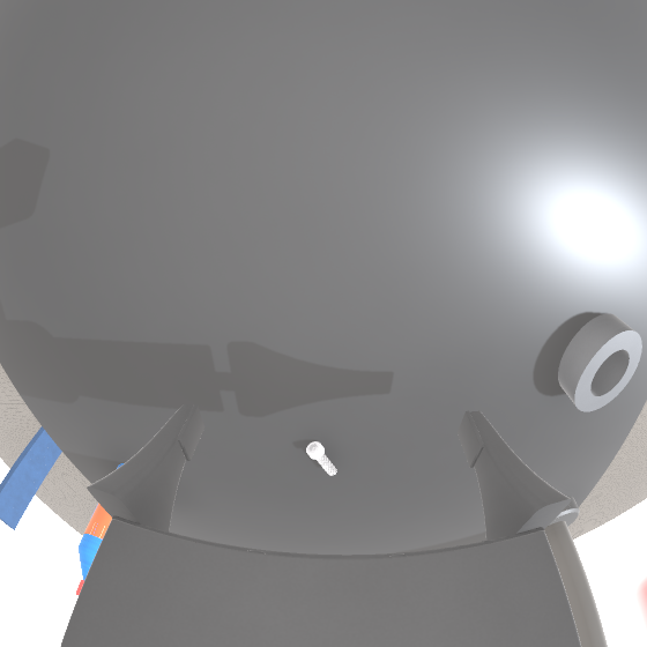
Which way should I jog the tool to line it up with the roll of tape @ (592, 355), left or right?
right
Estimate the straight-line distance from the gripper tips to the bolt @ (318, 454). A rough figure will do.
around 5 centimeters
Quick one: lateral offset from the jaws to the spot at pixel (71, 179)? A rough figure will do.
left: 12 centimeters
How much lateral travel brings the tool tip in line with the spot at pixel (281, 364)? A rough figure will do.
left: 2 centimeters
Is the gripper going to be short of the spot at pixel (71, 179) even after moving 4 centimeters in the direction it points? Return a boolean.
false
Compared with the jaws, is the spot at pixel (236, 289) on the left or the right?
left
